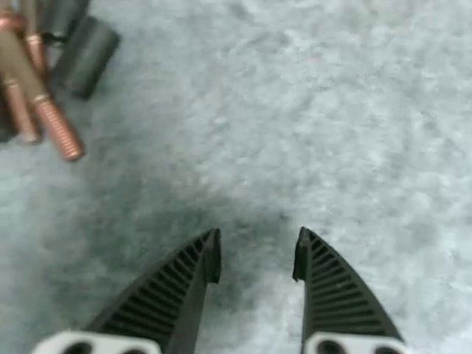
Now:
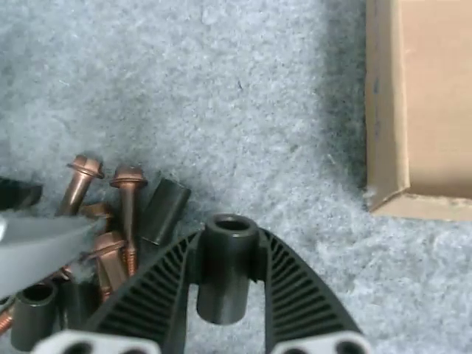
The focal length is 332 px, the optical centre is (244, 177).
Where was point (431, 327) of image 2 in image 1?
[376, 77]
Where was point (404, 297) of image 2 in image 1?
[346, 51]
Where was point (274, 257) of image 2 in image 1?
on the gripper
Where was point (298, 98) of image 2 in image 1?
out of view
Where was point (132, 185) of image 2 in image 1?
out of view
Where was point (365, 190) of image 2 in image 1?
out of view
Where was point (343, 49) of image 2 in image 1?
out of view
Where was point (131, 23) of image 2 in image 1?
out of view
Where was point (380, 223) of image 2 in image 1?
out of view
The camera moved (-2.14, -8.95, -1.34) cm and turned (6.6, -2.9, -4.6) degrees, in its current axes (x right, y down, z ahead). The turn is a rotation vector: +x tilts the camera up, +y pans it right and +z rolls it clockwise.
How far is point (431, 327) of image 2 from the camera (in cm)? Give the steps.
Match in image 1: (376, 77)
Lens distortion: small
With the camera's turn undone = (376, 77) rotated by (-6.6, 2.9, 4.6) degrees = (398, 127)
Shift in y = 127 - 327 = -200 px
Pixels from centre = 127 - 177 = -50 px
Depth = (focal length * move down - pixels from centre * move ahead) / shift = (332 * (-8.95) - (-50) * (-1.34)) / (-200) = (-2971.4 - 67) / (-200) = -3038.4 / (-200) = 15.2 cm
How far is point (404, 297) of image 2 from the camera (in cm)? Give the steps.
Match in image 1: (346, 51)
Lens distortion: small
With the camera's turn undone = (346, 51) rotated by (-6.6, 2.9, 4.6) degrees = (369, 100)
Shift in y = 100 - 297 = -197 px
Pixels from centre = 100 - 177 = -77 px
Depth = (focal length * move down - pixels from centre * move ahead) / shift = (332 * (-8.95) - (-77) * (-1.34)) / (-197) = (-2971.4 - 103.18) / (-197) = -3074.58 / (-197) = 15.6 cm
